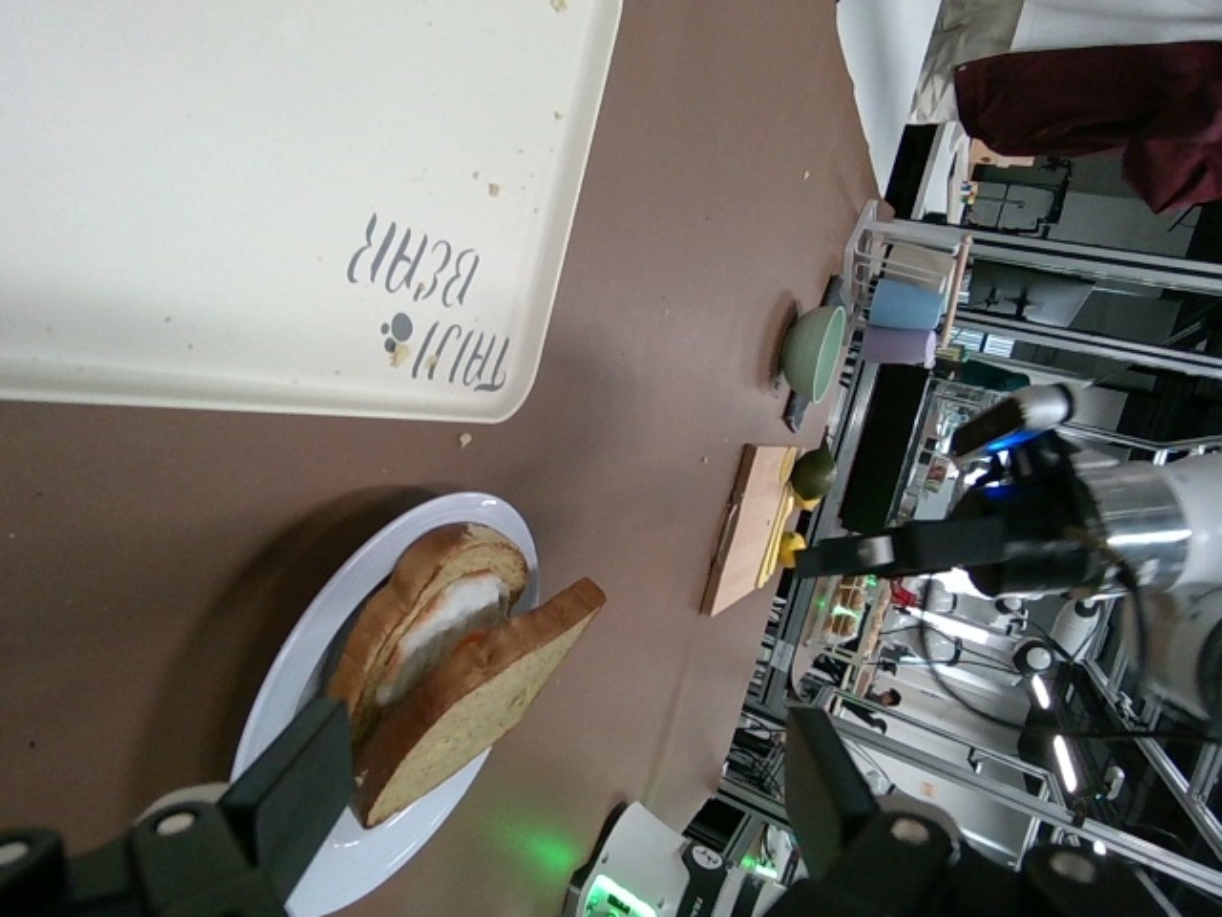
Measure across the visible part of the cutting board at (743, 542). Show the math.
Real span ~ 23.5 cm
Endpoints: (724, 608), (772, 447)
Span in pixels = sqrt((772 - 724)**2 + (608 - 447)**2) = 168 px
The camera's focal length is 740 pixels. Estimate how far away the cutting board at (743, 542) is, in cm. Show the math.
Distance from the camera = focal length * real span / span in pixels = 740 * 23.5 / 168 = 103.5 cm
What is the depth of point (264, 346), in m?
0.28
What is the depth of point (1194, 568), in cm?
39.6
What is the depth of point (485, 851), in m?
0.58
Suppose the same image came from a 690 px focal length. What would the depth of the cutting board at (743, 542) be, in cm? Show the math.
Distance from the camera = focal length * real span / span in pixels = 690 * 23.5 / 168 = 96.5 cm
